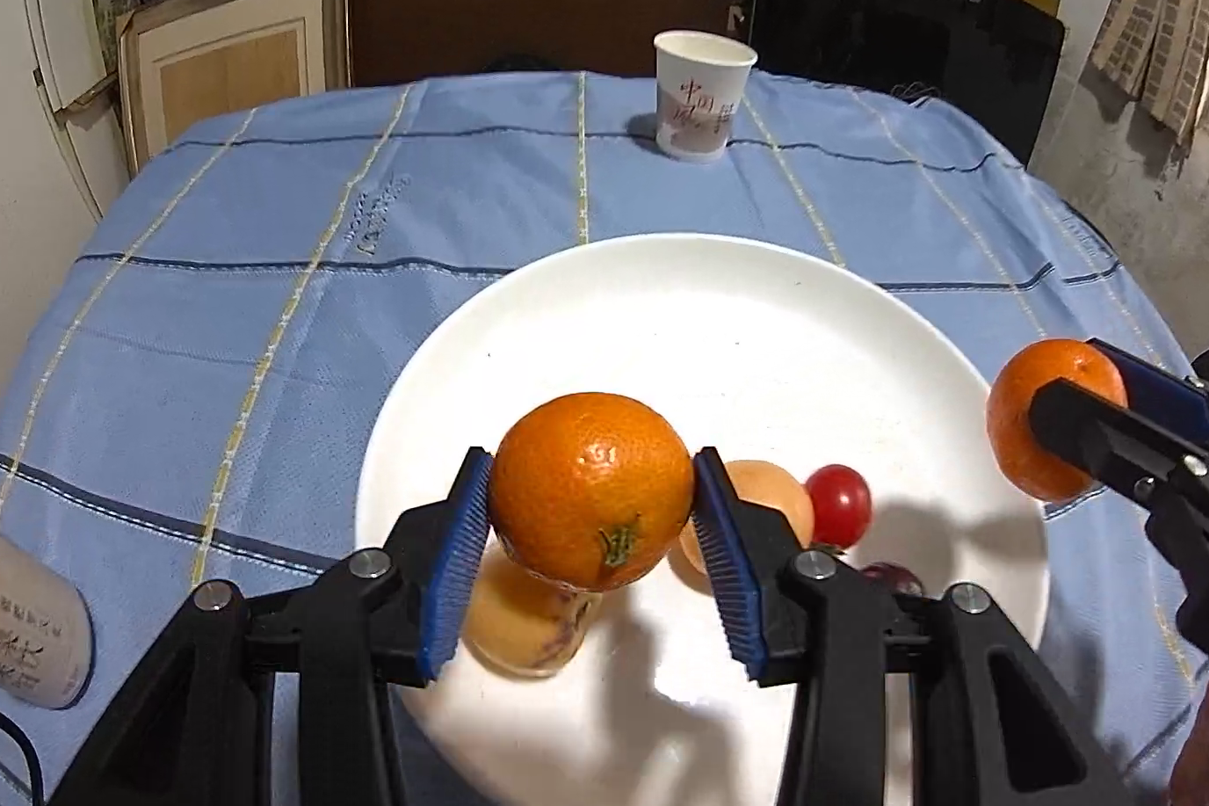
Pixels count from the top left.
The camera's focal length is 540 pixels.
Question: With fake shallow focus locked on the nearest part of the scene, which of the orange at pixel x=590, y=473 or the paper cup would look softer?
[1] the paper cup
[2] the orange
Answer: [1]

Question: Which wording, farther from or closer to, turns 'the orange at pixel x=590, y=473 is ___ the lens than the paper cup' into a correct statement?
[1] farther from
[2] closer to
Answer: [2]

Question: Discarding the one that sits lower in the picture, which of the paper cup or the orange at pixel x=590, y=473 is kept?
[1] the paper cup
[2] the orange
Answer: [1]

